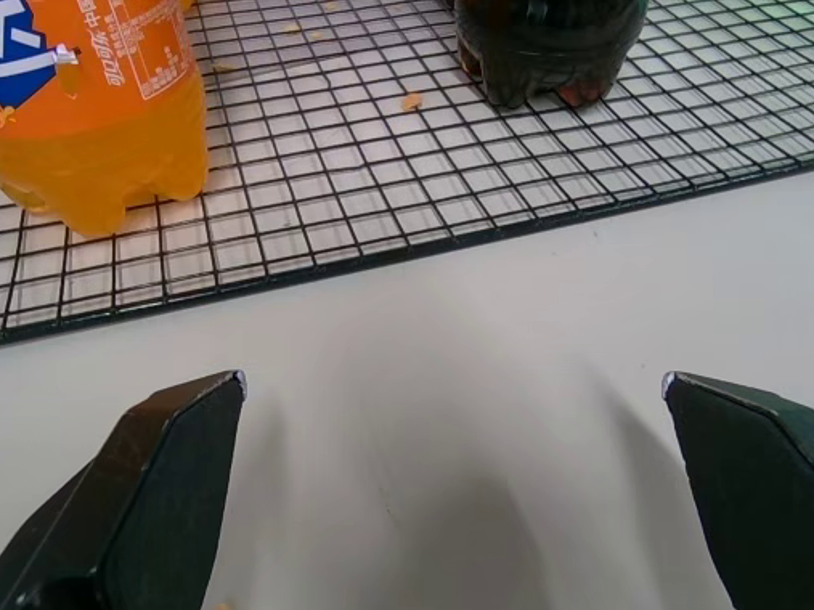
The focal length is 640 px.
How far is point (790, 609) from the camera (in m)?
0.07
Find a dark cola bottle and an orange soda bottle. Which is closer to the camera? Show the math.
Dark cola bottle: at (541, 40), depth ≈ 19.4 cm
Orange soda bottle: at (66, 89), depth ≈ 14.6 cm
Compare the depths: 14.6 < 19.4
Closer to the camera: orange soda bottle
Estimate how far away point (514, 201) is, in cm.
19.3
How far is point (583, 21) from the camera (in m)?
0.19
